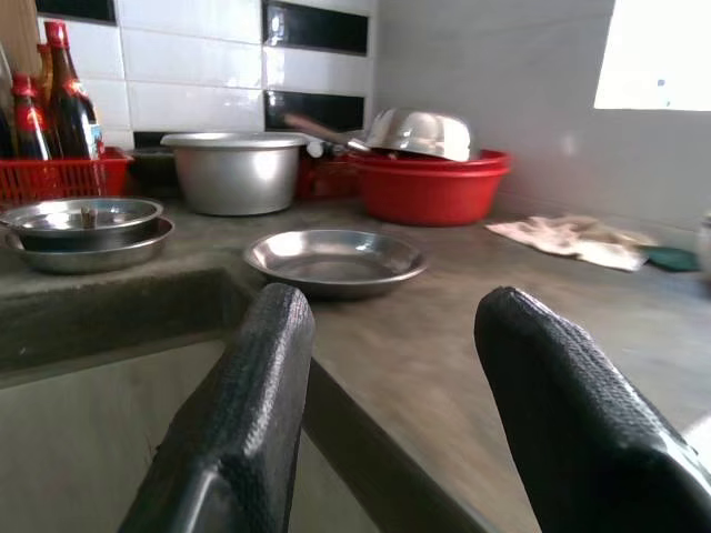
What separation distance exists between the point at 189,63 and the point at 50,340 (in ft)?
2.325

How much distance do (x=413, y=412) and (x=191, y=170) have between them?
1.917 ft

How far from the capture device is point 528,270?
54.8 centimetres

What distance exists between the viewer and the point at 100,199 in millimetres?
588

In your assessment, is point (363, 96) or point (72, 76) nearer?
point (72, 76)

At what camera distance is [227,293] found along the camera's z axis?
50.7 cm

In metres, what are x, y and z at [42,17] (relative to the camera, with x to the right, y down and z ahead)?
(-0.565, -0.440, 0.810)

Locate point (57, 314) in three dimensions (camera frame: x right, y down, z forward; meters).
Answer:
(-0.295, 0.052, 0.441)

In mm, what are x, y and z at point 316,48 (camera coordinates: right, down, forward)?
(-98, -508, 1069)

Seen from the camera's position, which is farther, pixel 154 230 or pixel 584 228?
pixel 584 228

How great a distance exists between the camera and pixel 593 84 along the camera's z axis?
0.720 m

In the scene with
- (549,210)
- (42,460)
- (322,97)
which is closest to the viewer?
(42,460)

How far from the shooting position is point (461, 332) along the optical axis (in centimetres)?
38.2

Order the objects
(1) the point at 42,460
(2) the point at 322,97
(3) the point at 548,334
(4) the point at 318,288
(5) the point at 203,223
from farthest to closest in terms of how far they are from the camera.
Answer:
(2) the point at 322,97, (5) the point at 203,223, (1) the point at 42,460, (4) the point at 318,288, (3) the point at 548,334

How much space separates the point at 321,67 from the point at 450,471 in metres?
1.044

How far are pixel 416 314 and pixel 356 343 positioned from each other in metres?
0.079

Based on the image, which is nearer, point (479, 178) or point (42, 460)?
point (42, 460)

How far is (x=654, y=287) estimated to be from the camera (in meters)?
0.511

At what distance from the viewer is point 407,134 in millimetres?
730

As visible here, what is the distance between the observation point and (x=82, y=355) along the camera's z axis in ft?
1.534

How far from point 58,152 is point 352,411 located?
699mm

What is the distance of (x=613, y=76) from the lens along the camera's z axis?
69.8cm

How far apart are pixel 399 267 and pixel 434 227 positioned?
27.5cm
